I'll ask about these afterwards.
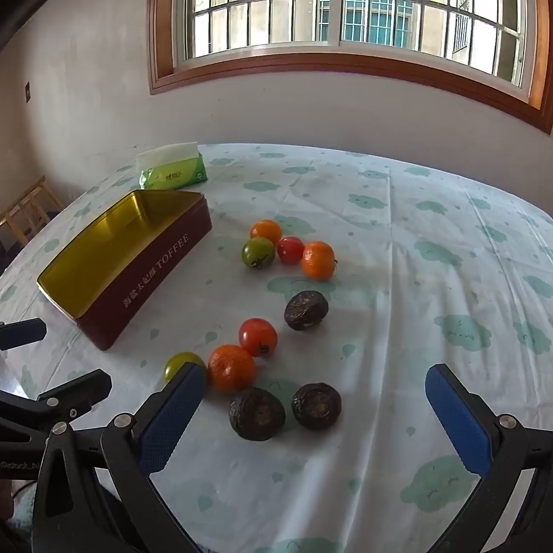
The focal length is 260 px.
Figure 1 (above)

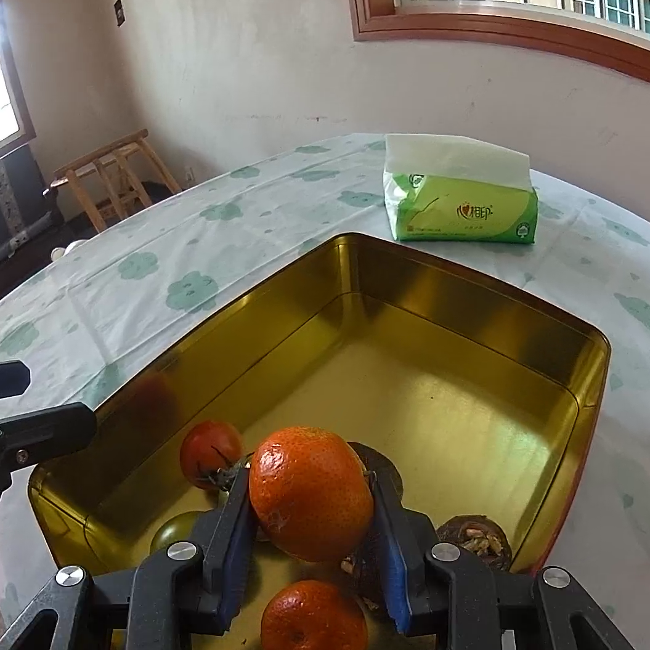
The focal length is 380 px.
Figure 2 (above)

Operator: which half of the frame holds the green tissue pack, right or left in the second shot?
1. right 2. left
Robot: 1
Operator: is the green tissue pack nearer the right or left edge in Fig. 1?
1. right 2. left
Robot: 2
